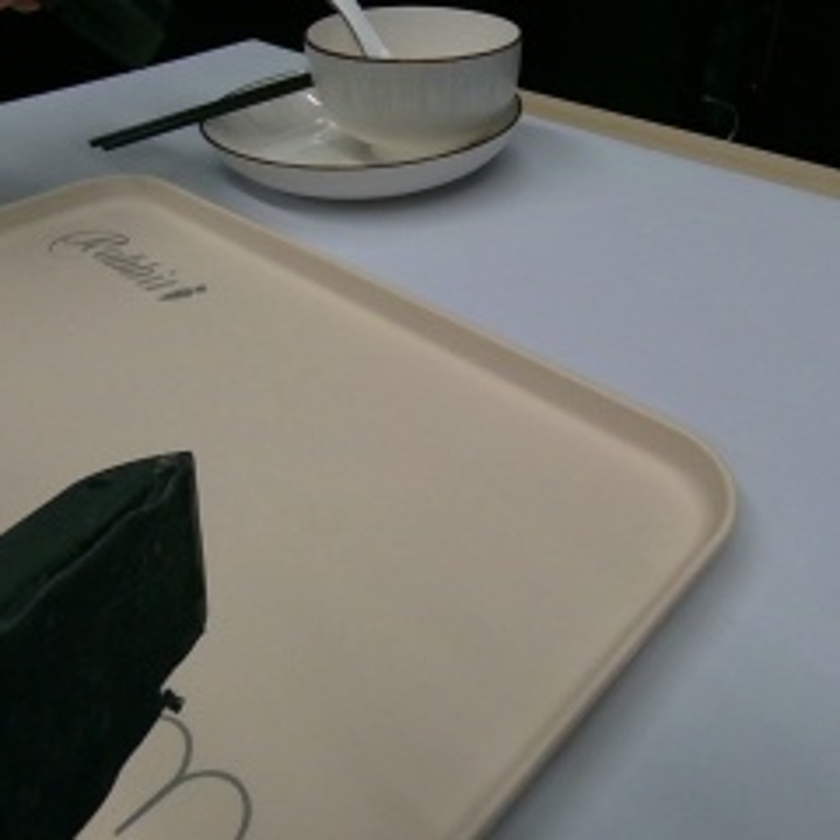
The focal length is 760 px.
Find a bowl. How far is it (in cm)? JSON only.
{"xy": [421, 99], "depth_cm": 38.0}
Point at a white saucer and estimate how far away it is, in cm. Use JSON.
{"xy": [369, 173], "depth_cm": 37.3}
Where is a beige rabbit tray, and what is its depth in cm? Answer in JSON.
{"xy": [467, 519], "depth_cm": 23.3}
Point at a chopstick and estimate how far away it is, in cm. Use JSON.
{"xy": [169, 124], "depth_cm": 44.4}
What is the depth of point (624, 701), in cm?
19.0
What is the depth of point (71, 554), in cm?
6.5
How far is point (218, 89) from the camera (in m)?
0.56
